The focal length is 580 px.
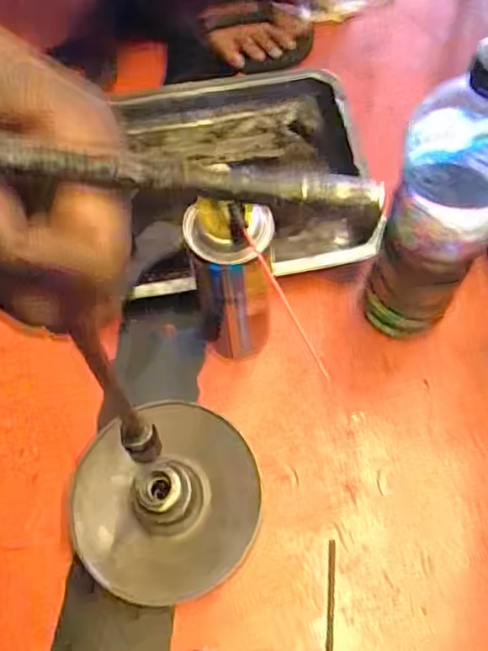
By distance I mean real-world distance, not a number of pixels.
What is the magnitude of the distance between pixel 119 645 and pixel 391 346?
0.35 meters

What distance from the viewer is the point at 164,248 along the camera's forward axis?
591 mm

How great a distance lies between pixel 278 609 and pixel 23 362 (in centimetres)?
32.9

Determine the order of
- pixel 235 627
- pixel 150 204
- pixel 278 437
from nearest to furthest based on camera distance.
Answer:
pixel 235 627 < pixel 278 437 < pixel 150 204

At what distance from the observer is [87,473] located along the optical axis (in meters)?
0.50

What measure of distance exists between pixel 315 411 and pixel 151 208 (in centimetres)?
26.6

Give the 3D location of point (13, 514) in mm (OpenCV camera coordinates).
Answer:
(-201, 165, 522)

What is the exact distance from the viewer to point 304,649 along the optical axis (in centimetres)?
47.3

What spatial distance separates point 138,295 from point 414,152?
28.9 centimetres

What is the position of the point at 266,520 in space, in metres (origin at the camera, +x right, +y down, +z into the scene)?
(0.020, 0.168, 0.509)

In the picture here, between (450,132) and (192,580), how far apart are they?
40.4cm

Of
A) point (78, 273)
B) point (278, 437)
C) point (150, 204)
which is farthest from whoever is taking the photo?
point (150, 204)

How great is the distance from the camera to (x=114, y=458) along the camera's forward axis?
0.51 m

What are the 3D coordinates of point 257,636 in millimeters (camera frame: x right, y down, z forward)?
(11, 250, 479)

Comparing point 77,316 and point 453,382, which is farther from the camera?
point 453,382

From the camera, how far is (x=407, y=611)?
0.48 m

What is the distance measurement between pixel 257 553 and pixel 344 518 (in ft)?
0.27

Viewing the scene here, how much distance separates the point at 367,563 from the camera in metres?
0.50

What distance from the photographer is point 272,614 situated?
0.48 m

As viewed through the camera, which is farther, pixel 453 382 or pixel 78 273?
pixel 453 382

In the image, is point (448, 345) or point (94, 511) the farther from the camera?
point (448, 345)

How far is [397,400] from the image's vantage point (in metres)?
0.55

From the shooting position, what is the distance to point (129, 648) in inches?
19.09
